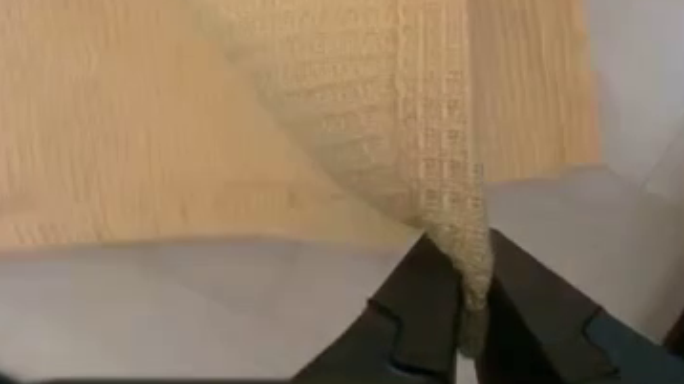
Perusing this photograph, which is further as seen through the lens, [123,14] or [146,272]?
[146,272]

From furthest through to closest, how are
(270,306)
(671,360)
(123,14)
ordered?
(270,306) > (123,14) > (671,360)

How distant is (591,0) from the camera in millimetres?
188

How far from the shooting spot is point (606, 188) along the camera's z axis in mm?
205

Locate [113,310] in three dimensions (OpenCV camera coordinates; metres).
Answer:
(-0.080, 0.041, 0.234)

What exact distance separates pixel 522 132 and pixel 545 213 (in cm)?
3.0

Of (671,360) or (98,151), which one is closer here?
(671,360)

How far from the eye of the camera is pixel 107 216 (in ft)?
0.701

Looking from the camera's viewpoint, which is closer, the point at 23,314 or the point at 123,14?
the point at 123,14

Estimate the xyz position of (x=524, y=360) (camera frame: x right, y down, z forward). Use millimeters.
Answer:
(22, 20, 72)

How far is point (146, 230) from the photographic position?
0.705 feet

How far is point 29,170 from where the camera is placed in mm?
209

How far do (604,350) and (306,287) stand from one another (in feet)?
0.549

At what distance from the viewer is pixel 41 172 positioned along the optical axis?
8.25 inches

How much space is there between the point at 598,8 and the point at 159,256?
17.1 centimetres

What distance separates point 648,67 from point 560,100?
0.031 m

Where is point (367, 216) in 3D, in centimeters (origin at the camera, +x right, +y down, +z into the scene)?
(0.9, 0.8, 20.7)

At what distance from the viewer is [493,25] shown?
19.1 centimetres

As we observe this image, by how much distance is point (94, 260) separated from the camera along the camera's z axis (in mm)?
229

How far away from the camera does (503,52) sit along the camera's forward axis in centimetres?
19.4

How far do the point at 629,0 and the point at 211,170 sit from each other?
146 millimetres

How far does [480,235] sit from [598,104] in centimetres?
12.8

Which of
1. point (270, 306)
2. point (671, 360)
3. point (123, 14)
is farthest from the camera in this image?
point (270, 306)
